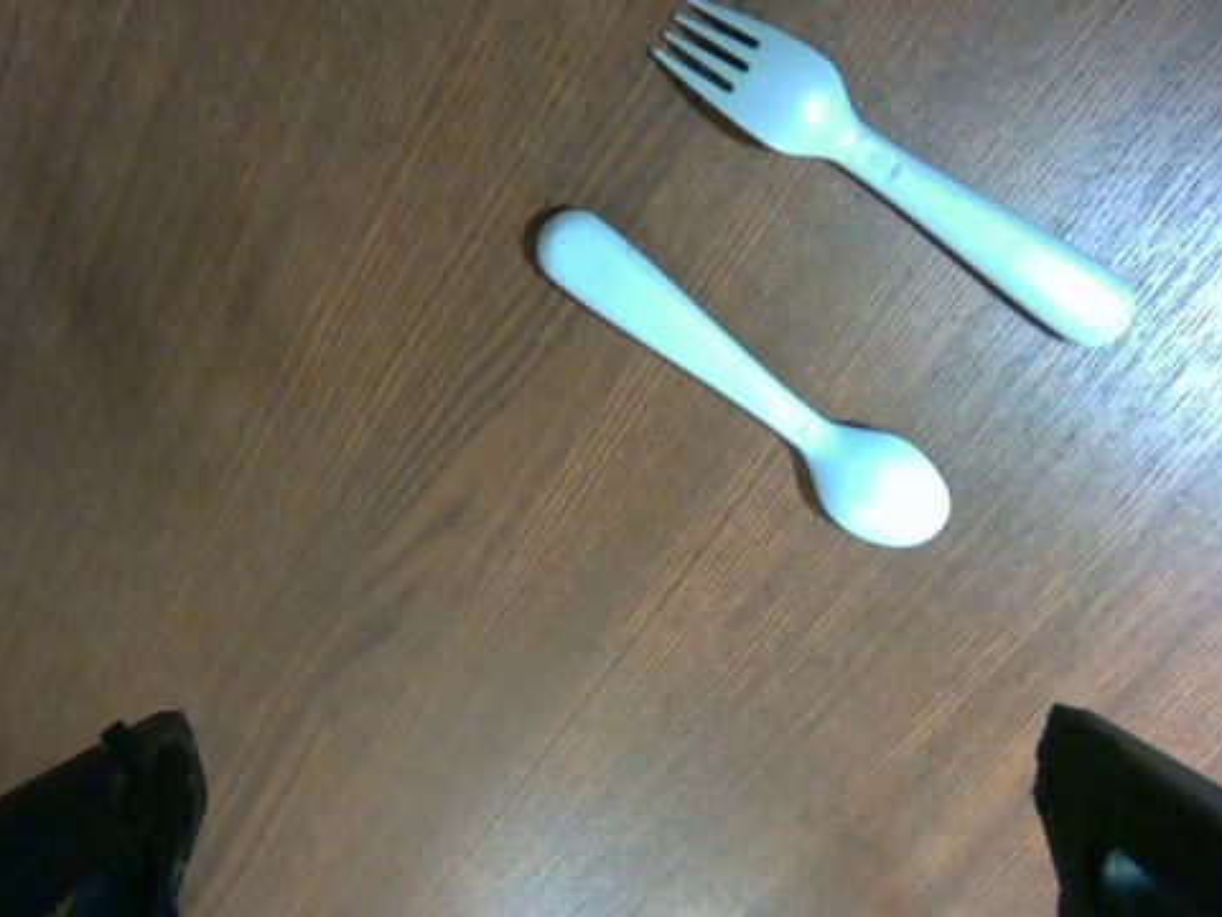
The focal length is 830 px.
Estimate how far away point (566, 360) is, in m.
0.255
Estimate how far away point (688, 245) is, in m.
0.243
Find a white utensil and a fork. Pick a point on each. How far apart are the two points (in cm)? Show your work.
White utensil: at (879, 485), depth ≈ 25.9 cm
Fork: at (772, 85), depth ≈ 21.7 cm
Offset in the image plane ≈ 11.5 cm
Depth offset = 25.9 - 21.7 = 4.2 cm
Distance = √(offset in the image plane² + depth offset²) = √(11.5² + 4.2²) = 12.2 cm
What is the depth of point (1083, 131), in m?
0.231
